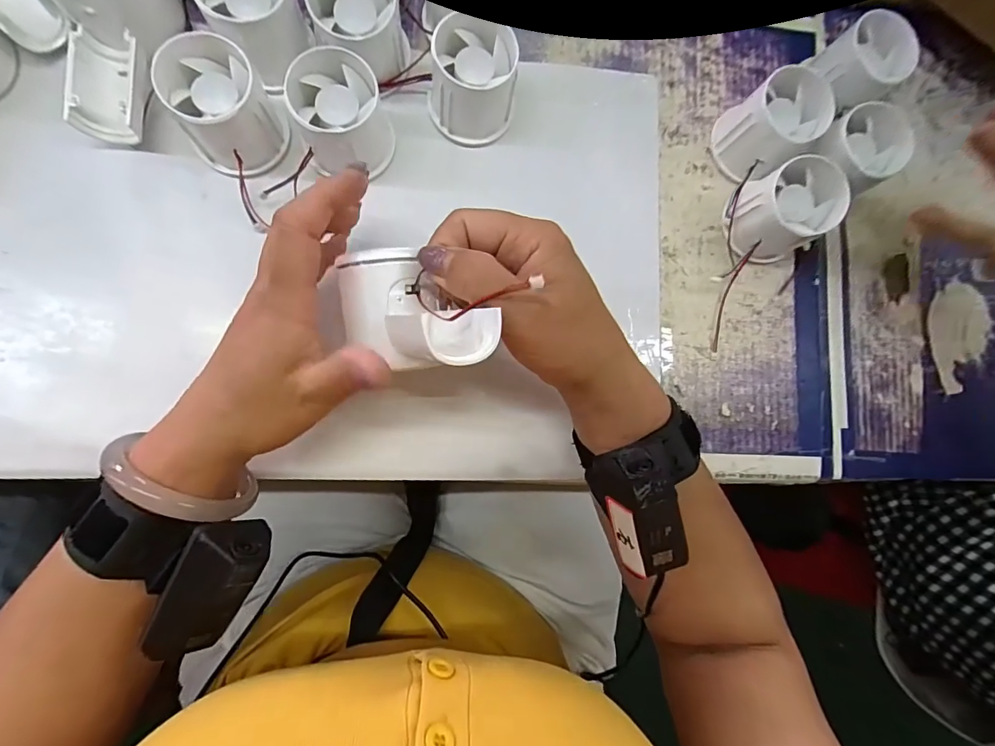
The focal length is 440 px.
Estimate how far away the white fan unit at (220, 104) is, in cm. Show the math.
Edge pixels: (173, 36), (270, 170)
Real size ~ 9.8 cm
Size in the image = sqrt((270 - 173)**2 + (170 - 36)**2) = 165 px
Depth = focal length * real size / size in the image = 440 * 9.8 / 165 = 26.1 cm
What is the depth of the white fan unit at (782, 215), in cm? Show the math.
Edge pixels: (730, 246), (847, 178)
Real size ~ 9.1 cm
Size in the image = sqrt((847 - 730)**2 + (246 - 178)**2) = 135 px
Depth = focal length * real size / size in the image = 440 * 9.1 / 135 = 29.7 cm
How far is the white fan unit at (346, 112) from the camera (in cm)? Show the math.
Edge pixels: (329, 46), (373, 178)
Real size ~ 8.5 cm
Size in the image = sqrt((373 - 329)**2 + (178 - 46)**2) = 139 px
Depth = focal length * real size / size in the image = 440 * 8.5 / 139 = 26.9 cm
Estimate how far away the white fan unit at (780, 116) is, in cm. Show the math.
Edge pixels: (719, 170), (827, 82)
Real size ~ 9.6 cm
Size in the image = sqrt((827 - 719)**2 + (170 - 82)**2) = 139 px
Depth = focal length * real size / size in the image = 440 * 9.6 / 139 = 30.4 cm
